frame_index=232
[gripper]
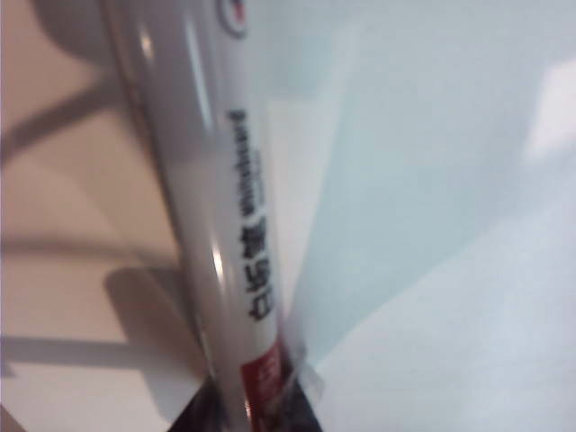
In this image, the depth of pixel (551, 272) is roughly 8.3 cm.
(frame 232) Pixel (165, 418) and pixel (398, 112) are 10.9 cm apart.
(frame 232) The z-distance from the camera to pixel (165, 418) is 12.1 cm.
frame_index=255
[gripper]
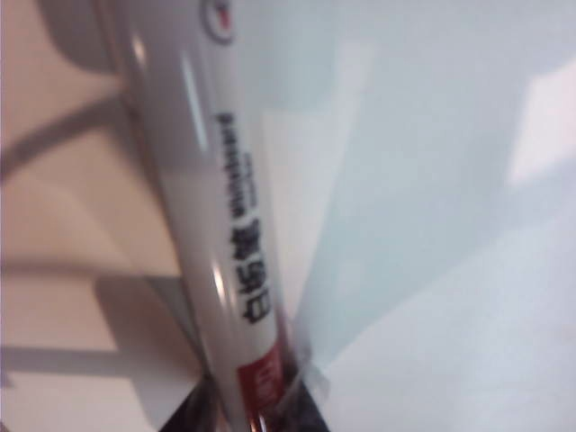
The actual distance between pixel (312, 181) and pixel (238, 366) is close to 4.2 cm.
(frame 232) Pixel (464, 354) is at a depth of 10.0 cm.
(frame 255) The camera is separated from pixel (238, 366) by 8.5 cm.
